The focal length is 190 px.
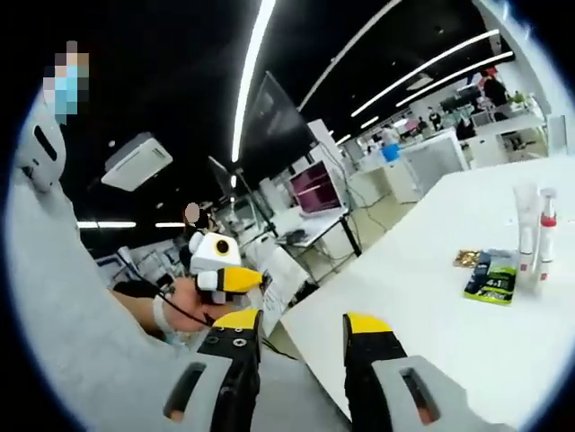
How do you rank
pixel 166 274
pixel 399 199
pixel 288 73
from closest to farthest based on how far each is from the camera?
pixel 288 73, pixel 399 199, pixel 166 274

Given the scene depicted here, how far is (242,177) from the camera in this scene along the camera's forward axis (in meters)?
1.529

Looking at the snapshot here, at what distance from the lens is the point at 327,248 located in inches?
83.24

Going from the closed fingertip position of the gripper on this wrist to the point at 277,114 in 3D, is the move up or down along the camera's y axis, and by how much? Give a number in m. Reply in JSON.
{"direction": "up", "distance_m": 0.491}

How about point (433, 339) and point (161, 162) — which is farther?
point (161, 162)

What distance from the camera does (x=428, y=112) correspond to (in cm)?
363.7

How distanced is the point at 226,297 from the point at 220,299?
0.038m

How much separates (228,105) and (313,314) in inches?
115.58

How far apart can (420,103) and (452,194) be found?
17.238 ft

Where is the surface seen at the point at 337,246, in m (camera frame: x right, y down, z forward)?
(0.433, 0.238, 2.122)

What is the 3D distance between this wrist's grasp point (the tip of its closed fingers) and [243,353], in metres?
0.071

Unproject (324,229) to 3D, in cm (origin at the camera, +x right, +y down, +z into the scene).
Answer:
(10.0, 1.9, 73.6)

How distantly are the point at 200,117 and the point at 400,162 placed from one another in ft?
9.827

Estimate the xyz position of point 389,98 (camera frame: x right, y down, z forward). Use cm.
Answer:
(259.2, -363.5, 412.2)

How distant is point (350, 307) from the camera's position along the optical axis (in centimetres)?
42.9

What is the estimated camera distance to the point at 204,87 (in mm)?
1668

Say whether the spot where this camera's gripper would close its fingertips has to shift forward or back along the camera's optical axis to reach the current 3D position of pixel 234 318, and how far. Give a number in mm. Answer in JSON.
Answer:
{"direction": "back", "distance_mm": 35}

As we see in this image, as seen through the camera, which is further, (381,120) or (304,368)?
(381,120)

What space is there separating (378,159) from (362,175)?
1.990 feet

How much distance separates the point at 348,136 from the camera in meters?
5.056

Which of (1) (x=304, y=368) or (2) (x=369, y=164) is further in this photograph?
(2) (x=369, y=164)

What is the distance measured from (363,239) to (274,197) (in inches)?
134.59

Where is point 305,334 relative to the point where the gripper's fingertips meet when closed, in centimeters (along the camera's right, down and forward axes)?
(0.3, 21.4, 28.7)

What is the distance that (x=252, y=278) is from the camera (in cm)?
17.5

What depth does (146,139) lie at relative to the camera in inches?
60.22

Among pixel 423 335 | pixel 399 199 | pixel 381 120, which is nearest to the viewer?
pixel 423 335

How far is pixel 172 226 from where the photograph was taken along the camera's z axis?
426.9 cm
